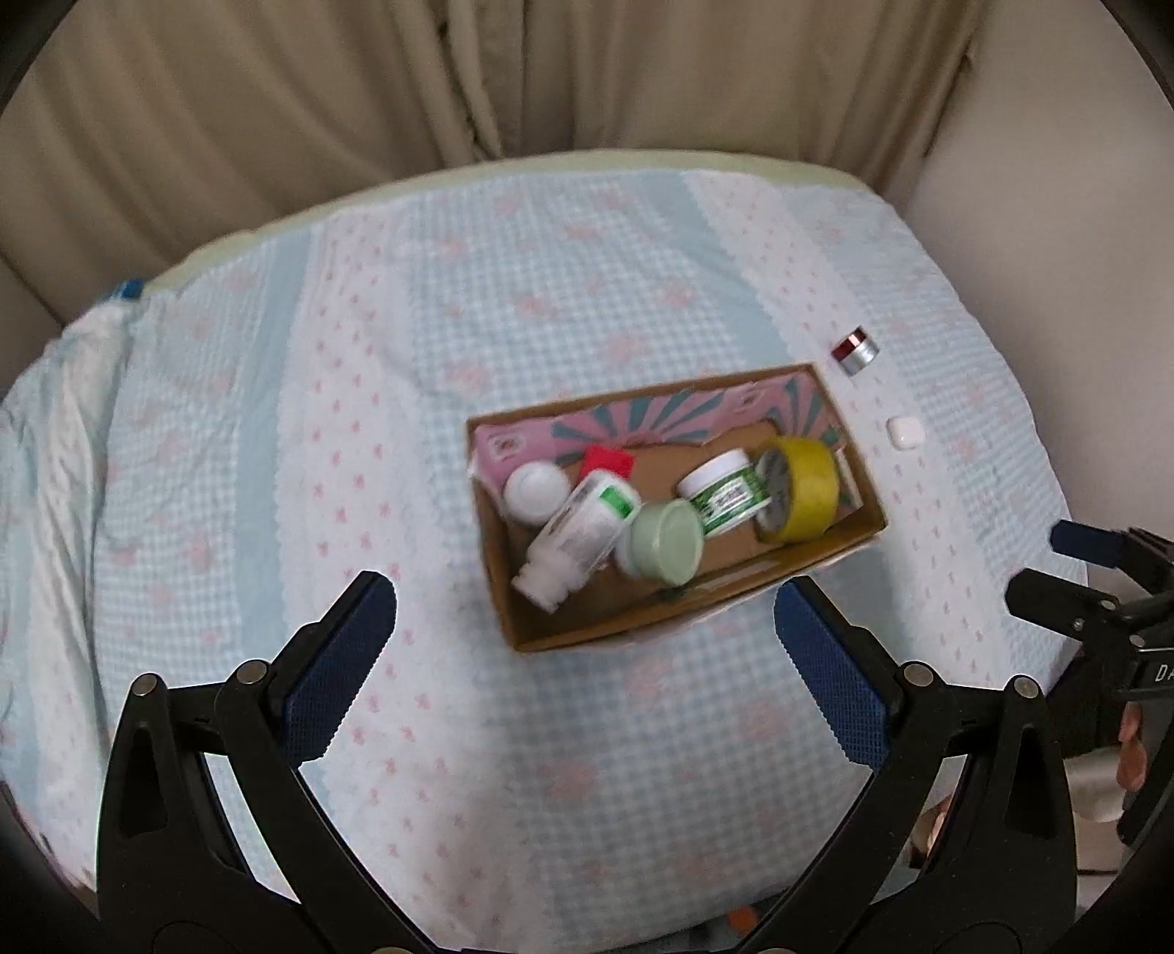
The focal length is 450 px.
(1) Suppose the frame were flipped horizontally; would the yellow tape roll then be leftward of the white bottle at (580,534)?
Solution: yes
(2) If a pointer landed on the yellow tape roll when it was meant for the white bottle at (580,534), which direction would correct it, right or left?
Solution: left
